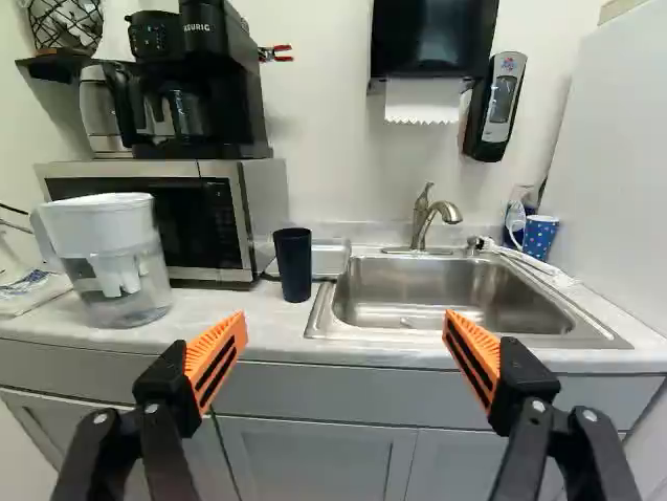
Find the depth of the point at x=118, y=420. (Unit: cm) 10.3 cm
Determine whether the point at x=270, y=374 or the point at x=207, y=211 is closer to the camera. The point at x=270, y=374
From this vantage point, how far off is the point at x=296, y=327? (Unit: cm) 52.6 cm
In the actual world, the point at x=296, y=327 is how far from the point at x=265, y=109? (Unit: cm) 76.5 cm
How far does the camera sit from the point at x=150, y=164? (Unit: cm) 57.1 cm
